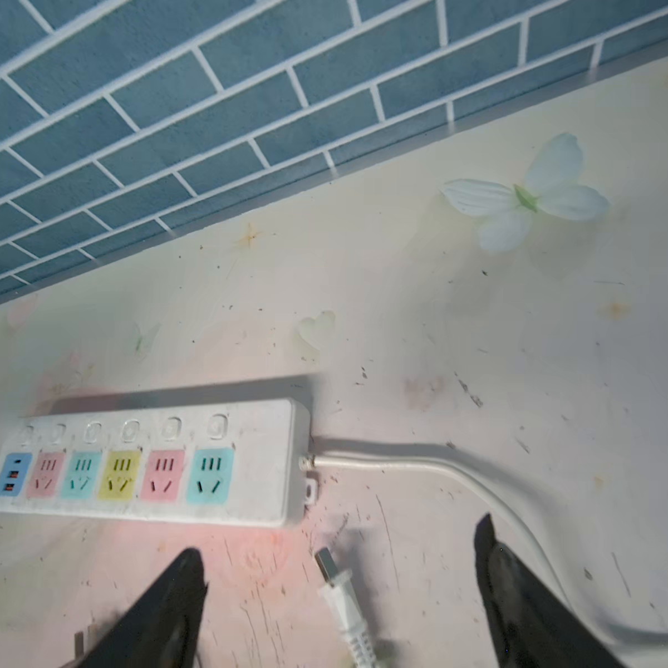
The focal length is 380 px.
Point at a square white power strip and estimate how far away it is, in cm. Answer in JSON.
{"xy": [204, 465], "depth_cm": 26.8}
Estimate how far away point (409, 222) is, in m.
0.32
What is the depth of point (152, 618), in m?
0.07
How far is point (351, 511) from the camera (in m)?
0.25
